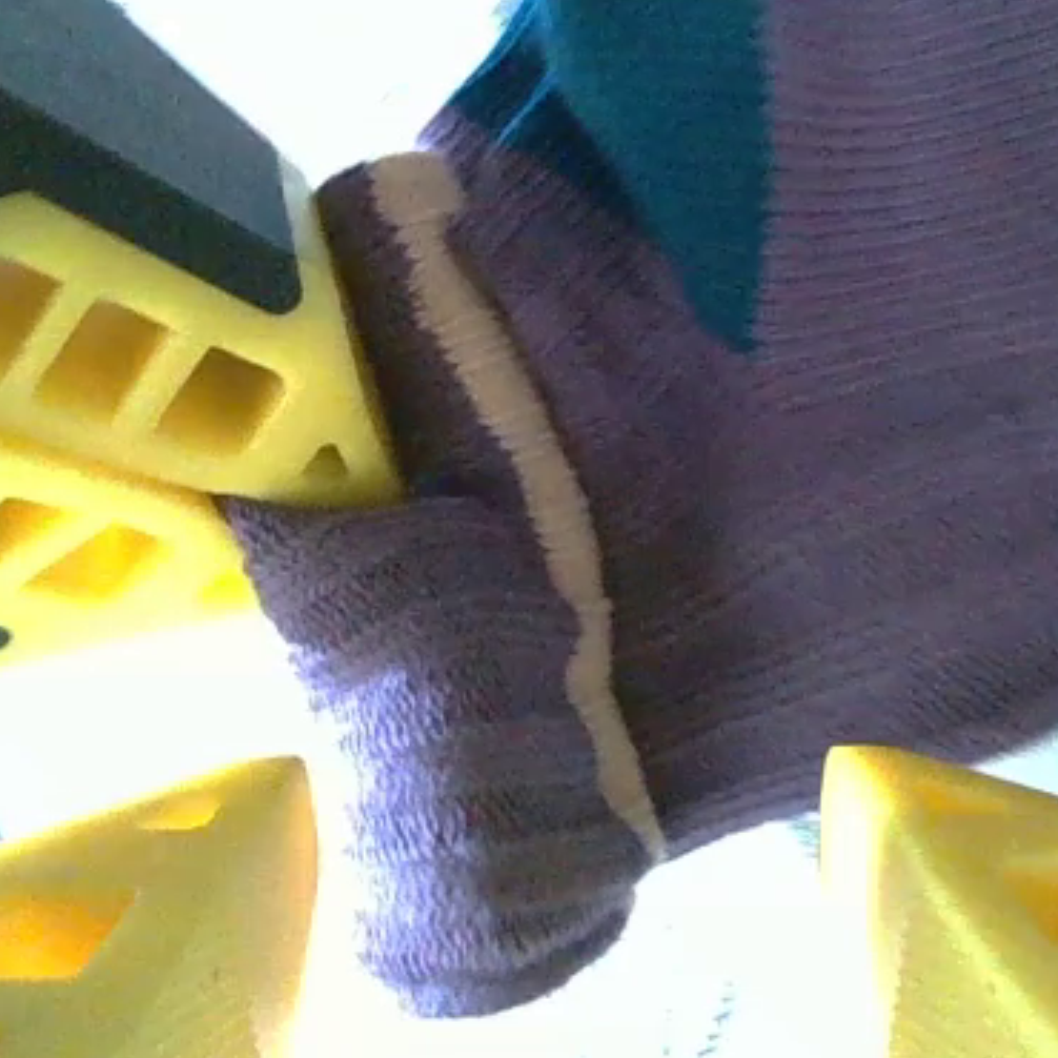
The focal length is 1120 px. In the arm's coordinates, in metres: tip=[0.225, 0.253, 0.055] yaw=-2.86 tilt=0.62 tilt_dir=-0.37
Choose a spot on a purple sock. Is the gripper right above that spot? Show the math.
Purple sock: at (1005, 295)
Going straight down, the gripper lands at: (713, 681)
Gap right in the image ≈ 0.029 m
Gap up in the image ≈ 0.042 m
Image right, in the arm's axes = (cos(yaw), sin(yaw)) = (cos(-2.86), sin(-2.86)) = (-0.961, -0.278)
Image up, in the arm's axes = (-sin(yaw), cos(yaw)) = (0.278, -0.961)
Move = gap right · image right + gap up · image up = 0.029 · (-0.961, -0.278) + 0.042 · (0.278, -0.961) = (-0.016, -0.048) m
Target = tip + move = (0.225, 0.253) + (-0.016, -0.048) = (0.209, 0.205) m
Distance to move = √((-0.016)² + (-0.048)²) = 0.051 m
Lined up (within 0.02 m)? 0.051 ≥ 0.02, so no
